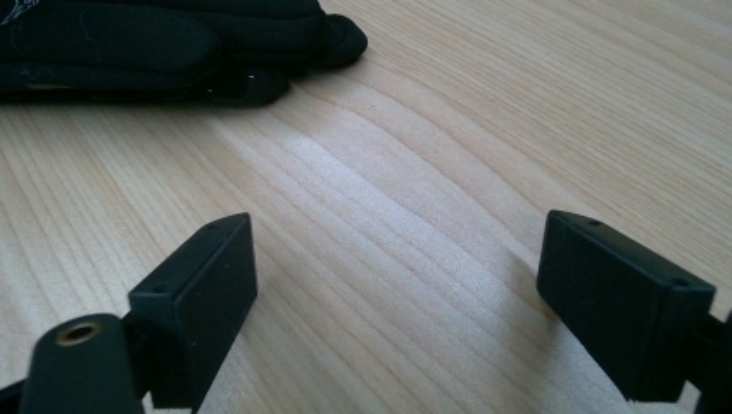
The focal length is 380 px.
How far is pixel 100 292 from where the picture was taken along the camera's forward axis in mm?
102

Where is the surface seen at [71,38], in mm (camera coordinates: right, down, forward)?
(-91, -52, 115)

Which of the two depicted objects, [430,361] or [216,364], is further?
[430,361]

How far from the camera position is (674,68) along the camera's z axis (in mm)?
146

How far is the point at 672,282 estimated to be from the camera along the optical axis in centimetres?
5.8

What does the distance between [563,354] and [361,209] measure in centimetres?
6.7

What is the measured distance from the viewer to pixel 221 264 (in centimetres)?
7.1

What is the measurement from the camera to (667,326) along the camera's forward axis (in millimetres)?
59

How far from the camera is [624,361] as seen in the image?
0.215 ft

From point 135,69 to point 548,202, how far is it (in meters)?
0.137

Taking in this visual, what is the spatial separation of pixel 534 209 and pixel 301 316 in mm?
76

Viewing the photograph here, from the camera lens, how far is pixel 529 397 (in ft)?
0.297

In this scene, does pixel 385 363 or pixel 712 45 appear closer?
pixel 385 363

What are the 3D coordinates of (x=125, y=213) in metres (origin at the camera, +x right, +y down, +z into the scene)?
(-0.073, 0.002, 0.114)

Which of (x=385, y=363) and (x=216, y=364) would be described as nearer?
(x=216, y=364)

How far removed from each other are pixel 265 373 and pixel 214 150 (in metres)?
0.073

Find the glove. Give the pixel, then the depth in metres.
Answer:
[163,42], 0.117 metres

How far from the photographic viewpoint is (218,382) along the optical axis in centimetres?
9.2
